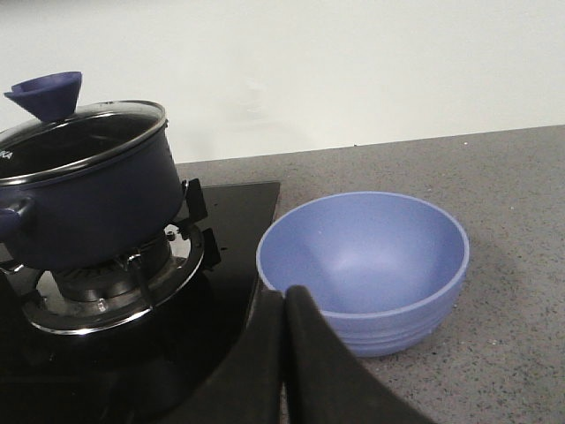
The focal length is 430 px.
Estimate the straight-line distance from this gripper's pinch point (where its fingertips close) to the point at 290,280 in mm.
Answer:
246

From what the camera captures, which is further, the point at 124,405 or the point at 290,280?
the point at 290,280

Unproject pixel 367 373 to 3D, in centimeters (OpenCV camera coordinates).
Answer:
(1.4, 2.9, 7.5)

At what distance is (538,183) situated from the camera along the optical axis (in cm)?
49.0

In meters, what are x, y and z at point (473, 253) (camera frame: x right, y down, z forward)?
(0.173, 0.046, 0.400)

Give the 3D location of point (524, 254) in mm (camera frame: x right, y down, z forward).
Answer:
(213, 46, 389)

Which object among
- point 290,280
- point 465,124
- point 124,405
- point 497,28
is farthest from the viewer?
point 465,124

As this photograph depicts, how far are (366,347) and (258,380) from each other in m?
0.214

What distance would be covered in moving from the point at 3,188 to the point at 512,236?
432mm

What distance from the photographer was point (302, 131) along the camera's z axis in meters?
0.650

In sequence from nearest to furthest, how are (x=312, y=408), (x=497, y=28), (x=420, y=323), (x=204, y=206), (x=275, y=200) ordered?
(x=312, y=408) < (x=420, y=323) < (x=204, y=206) < (x=275, y=200) < (x=497, y=28)

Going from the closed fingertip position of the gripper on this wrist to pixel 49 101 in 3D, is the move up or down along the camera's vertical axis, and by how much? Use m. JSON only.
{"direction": "up", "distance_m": 0.117}

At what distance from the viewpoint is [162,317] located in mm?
377

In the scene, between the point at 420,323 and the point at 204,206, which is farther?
the point at 204,206

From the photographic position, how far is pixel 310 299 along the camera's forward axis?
10.6 centimetres

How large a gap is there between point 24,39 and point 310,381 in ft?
2.223

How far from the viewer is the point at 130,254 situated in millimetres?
370

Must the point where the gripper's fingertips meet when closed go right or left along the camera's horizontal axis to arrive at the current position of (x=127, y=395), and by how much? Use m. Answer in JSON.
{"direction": "left", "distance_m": 0.114}

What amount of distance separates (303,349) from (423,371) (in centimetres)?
25.0

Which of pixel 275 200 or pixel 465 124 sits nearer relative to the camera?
pixel 275 200

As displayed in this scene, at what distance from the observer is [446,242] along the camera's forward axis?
0.325m

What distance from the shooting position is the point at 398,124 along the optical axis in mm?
640

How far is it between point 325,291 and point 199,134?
37.7cm

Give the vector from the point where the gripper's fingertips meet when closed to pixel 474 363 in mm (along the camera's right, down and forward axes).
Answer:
(128, 78, 181)

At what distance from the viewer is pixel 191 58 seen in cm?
59.8

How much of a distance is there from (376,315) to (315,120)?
43.2 cm

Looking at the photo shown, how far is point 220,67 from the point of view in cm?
60.3
